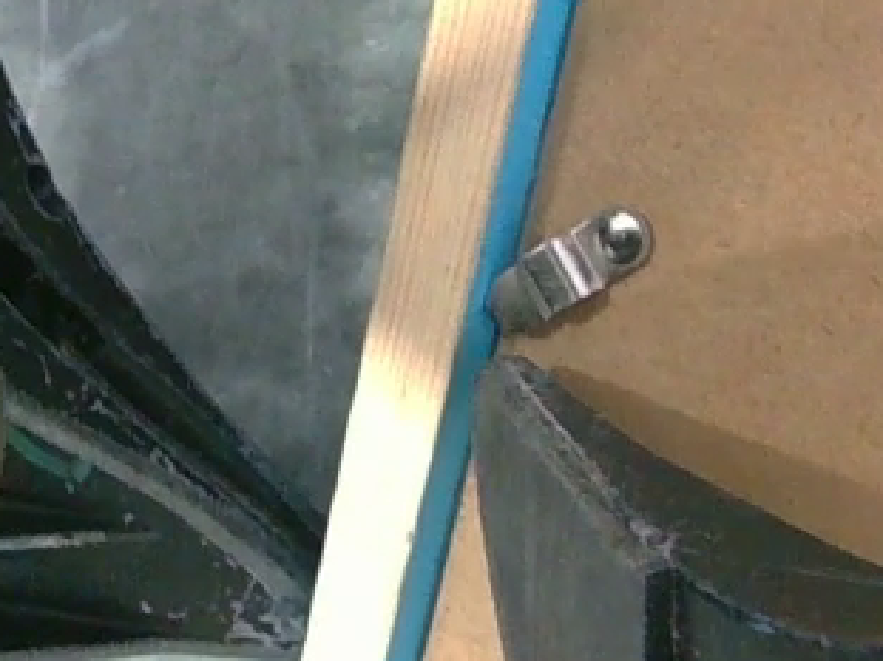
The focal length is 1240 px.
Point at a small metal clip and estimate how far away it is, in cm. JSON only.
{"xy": [594, 253], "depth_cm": 14.4}
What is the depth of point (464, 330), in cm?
15.3
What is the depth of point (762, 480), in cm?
13.4
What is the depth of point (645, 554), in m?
0.08
